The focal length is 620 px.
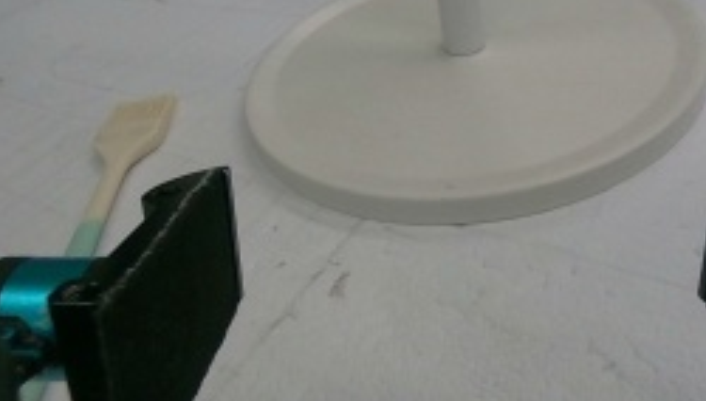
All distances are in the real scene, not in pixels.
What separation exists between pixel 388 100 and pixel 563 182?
88mm

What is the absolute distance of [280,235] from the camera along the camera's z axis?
0.23 m

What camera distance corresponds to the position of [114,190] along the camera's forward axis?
0.883ft

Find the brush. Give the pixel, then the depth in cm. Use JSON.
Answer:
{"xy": [120, 159], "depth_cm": 28.6}

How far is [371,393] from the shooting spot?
168mm

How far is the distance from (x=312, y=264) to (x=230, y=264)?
108mm

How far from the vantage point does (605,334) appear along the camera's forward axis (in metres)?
0.16

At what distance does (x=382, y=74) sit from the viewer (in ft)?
0.90

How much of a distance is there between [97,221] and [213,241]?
0.18 meters

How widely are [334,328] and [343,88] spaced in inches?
4.79

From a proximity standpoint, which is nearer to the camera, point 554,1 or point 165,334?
point 165,334

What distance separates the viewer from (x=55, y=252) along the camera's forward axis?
248mm

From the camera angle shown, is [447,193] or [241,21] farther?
[241,21]

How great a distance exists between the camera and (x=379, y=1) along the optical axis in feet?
1.10

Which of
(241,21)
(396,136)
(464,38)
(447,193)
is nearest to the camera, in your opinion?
(447,193)

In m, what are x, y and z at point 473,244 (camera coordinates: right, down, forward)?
(0.040, 0.014, 0.200)

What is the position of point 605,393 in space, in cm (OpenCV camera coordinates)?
(6.4, 4.9, 15.2)

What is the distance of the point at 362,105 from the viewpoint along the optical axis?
0.849 ft
